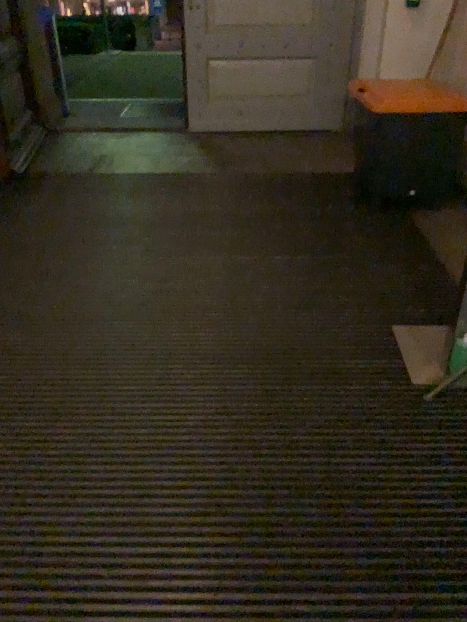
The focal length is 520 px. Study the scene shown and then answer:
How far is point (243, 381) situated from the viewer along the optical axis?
2.08 m

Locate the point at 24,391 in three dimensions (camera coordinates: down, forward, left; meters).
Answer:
(0.34, 2.04, 0.81)

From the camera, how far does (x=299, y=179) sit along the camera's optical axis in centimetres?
411

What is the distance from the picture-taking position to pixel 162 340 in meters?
2.32

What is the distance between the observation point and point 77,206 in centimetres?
369

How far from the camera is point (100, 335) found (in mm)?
2352

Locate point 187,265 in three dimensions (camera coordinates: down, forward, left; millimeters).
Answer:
(-222, 2928, 254)

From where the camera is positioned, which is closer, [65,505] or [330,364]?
[65,505]

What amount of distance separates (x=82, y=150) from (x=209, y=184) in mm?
1548

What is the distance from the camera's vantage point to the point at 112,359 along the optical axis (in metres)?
2.20

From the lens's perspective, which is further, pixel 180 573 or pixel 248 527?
pixel 248 527

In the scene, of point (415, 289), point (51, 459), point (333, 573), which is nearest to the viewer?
point (333, 573)

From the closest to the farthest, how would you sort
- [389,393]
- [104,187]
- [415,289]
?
[389,393]
[415,289]
[104,187]

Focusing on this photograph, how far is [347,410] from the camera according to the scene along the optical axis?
1.93 metres

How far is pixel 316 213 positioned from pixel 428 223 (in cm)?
72

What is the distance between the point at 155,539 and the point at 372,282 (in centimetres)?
177

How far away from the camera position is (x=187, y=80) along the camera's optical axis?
16.2 feet

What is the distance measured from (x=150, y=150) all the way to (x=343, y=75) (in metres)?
1.89

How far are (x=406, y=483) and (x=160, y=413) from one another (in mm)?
878

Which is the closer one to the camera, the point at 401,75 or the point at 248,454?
the point at 248,454

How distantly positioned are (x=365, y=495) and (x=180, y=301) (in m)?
1.34

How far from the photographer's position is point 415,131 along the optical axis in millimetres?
3105

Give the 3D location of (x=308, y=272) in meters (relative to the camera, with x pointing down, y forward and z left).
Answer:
(-0.18, 2.85, -0.42)
